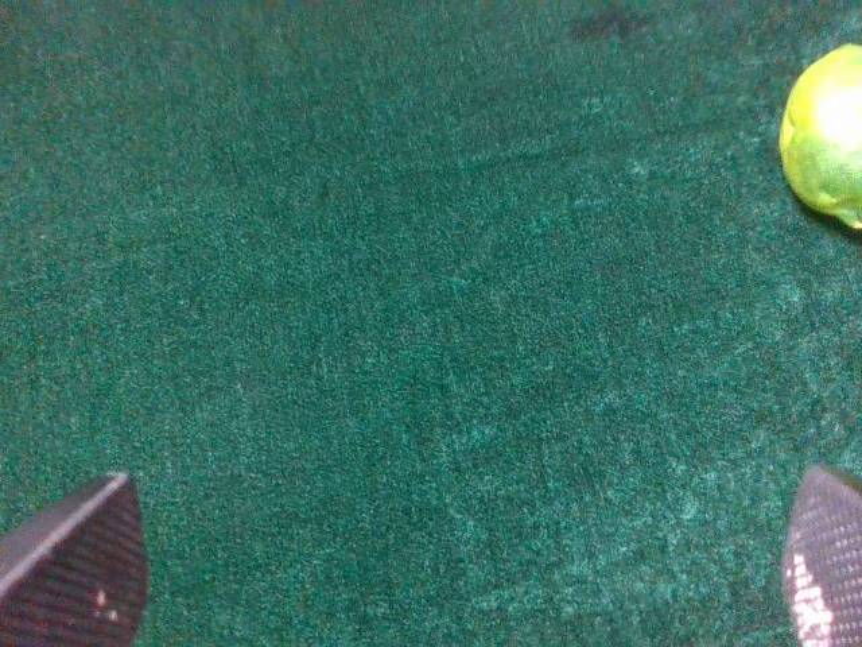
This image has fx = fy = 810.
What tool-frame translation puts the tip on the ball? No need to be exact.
right by 0.18 m, up by 0.01 m, forward by 0.29 m
